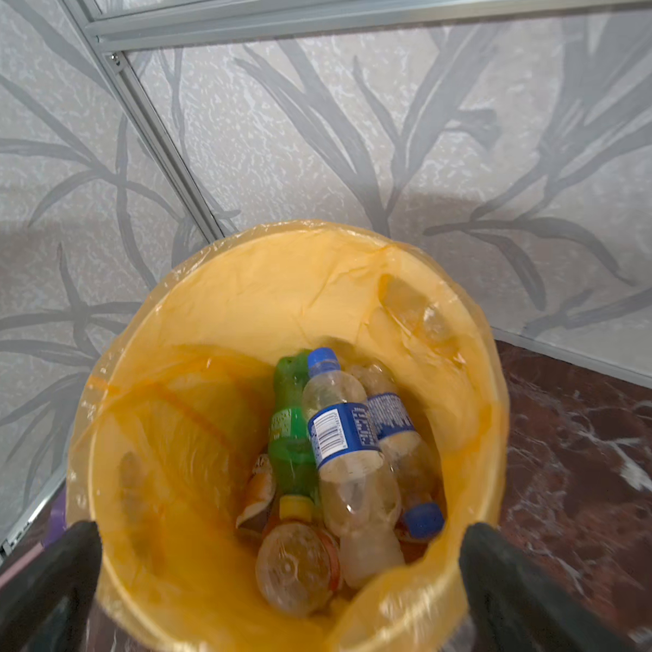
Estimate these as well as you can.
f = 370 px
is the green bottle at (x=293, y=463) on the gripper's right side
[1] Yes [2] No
1
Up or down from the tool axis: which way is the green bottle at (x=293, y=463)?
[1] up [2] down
2
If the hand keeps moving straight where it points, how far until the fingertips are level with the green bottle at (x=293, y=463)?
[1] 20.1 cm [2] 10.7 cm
1
